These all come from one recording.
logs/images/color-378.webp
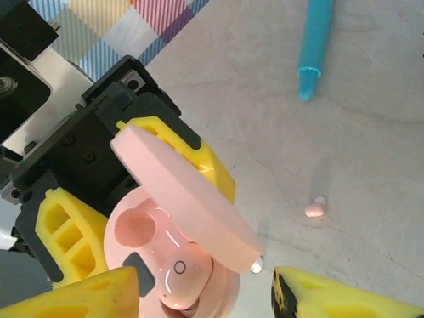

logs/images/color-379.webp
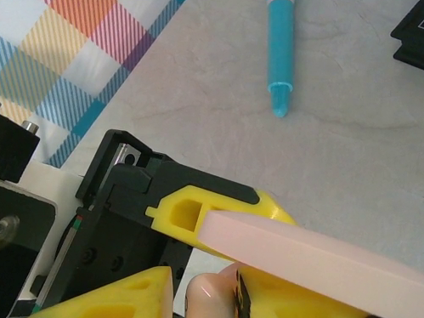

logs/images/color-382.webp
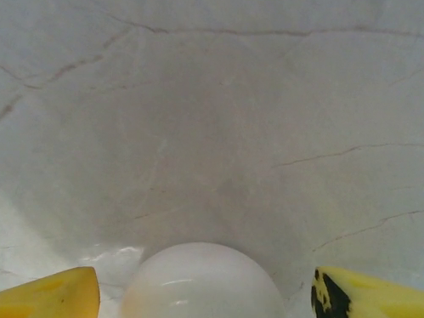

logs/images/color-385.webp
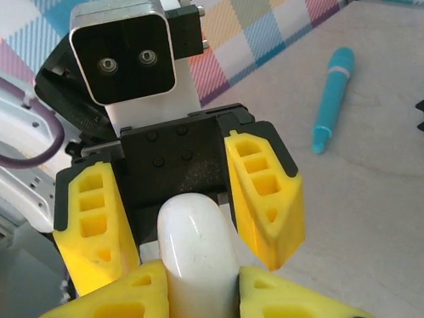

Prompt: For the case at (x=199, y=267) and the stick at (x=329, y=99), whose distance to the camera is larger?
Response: the stick

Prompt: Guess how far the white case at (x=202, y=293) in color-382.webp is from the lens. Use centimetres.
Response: 8.6 cm

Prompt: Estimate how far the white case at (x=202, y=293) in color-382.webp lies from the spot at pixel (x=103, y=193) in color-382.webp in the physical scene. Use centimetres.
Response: 4.2 cm

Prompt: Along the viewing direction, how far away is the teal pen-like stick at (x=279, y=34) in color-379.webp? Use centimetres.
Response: 44.1 cm

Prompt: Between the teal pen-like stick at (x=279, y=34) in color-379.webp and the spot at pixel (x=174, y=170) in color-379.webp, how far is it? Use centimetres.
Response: 37.5 cm

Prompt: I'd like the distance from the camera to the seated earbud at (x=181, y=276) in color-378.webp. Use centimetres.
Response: 10.7 cm

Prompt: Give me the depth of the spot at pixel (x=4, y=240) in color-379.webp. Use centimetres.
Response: 8.4 cm

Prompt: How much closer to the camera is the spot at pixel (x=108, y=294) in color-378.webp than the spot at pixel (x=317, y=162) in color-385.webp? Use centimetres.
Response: 45.0 cm

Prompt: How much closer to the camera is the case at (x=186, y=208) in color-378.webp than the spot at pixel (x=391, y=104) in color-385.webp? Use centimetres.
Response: 45.3 cm

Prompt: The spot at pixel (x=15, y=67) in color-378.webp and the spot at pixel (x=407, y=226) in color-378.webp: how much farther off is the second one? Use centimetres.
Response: 22.2 cm

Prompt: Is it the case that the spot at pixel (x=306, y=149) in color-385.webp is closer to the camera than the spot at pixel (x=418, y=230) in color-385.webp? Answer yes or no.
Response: no

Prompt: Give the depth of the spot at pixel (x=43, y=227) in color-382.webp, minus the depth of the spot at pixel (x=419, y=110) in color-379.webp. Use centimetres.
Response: -24.6 cm

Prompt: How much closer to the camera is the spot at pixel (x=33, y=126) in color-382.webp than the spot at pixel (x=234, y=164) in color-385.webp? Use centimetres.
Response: 5.2 cm

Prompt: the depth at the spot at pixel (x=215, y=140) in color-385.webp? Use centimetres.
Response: 18.2 cm

